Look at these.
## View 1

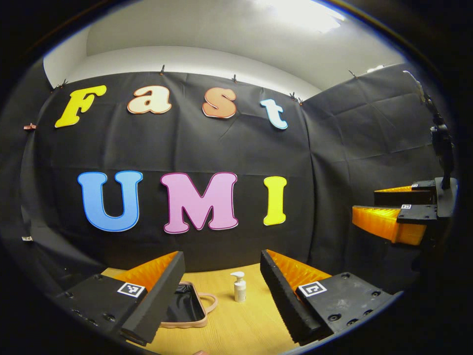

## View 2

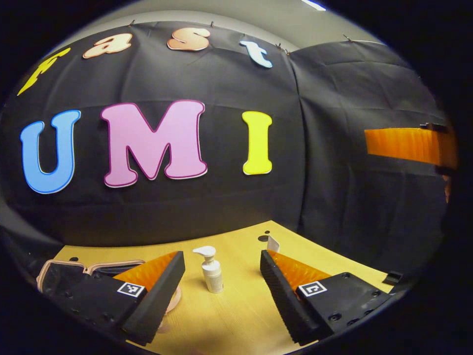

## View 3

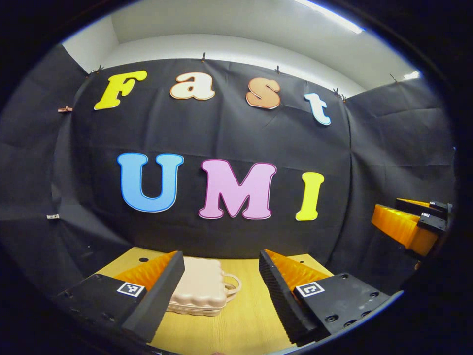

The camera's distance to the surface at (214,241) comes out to 32 in.
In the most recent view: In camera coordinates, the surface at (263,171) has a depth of 31 in.
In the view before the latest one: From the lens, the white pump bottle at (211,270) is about 12 in away.
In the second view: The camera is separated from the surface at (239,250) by 22 in.
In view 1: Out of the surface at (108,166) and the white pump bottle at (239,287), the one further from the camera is the surface at (108,166).
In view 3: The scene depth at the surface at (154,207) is 29 in.
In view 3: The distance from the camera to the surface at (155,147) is 29 in.
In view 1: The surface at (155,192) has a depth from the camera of 25 in.
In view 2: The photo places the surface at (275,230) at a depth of 27 in.
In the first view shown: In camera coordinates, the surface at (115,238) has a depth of 22 in.
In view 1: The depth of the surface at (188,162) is 28 in.
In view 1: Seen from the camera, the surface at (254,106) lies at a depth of 39 in.
